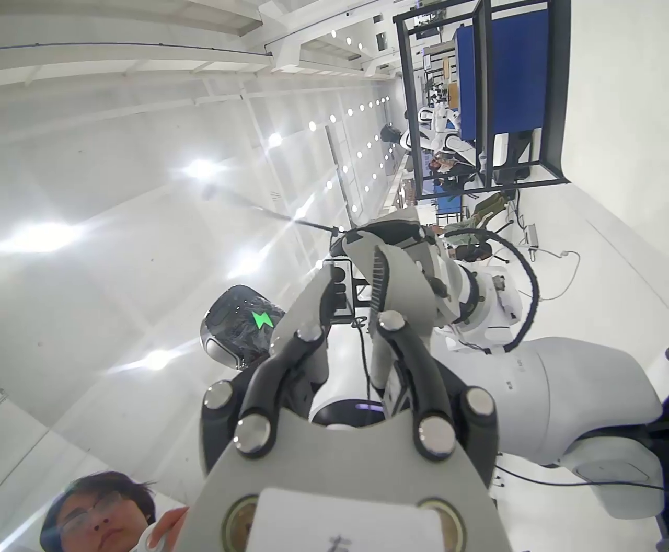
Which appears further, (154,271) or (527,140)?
(154,271)

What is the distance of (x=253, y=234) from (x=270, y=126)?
2636 millimetres

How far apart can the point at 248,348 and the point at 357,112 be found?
956.1 centimetres

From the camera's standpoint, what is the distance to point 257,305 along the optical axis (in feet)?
1.85

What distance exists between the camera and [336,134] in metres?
7.57

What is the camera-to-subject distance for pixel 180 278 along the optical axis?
452.4cm

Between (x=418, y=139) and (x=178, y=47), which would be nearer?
(x=418, y=139)

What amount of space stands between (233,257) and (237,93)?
3550 mm

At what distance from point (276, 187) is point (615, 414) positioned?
658.0cm

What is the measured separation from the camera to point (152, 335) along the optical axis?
416.1 centimetres

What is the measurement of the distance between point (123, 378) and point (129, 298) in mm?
1346

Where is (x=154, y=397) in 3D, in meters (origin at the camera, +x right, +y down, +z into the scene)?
(-3.497, 2.394, 4.188)

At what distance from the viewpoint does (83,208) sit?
10.774 ft

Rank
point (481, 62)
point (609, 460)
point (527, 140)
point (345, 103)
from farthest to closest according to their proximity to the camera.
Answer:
point (345, 103) → point (527, 140) → point (481, 62) → point (609, 460)

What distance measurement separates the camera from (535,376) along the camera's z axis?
1.401 feet

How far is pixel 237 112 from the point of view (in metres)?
5.22

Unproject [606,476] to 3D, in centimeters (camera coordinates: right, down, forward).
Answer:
(45.6, 37.8, 39.7)

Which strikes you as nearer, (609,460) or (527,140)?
(609,460)

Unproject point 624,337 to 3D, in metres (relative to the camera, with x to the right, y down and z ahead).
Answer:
(1.385, 0.368, 1.189)

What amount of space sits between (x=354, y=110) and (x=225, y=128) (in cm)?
491.8

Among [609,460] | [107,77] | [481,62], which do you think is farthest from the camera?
[107,77]

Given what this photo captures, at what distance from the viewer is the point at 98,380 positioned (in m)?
3.51

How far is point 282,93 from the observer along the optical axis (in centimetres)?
600.7
